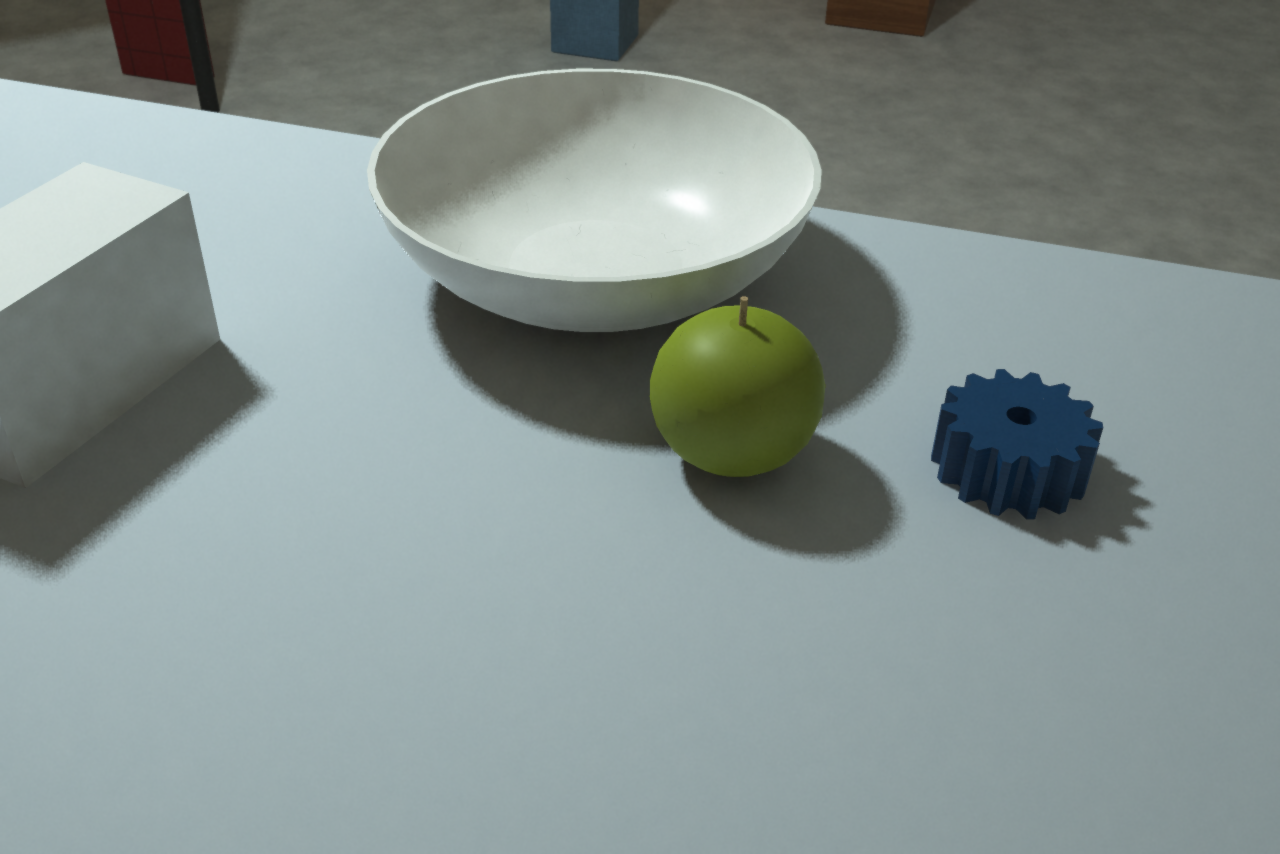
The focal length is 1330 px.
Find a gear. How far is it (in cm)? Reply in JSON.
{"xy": [1016, 443], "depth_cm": 44.8}
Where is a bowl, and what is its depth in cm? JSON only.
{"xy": [594, 195], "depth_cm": 60.9}
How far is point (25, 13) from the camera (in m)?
2.38
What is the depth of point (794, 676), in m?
0.40
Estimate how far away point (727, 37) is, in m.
2.35
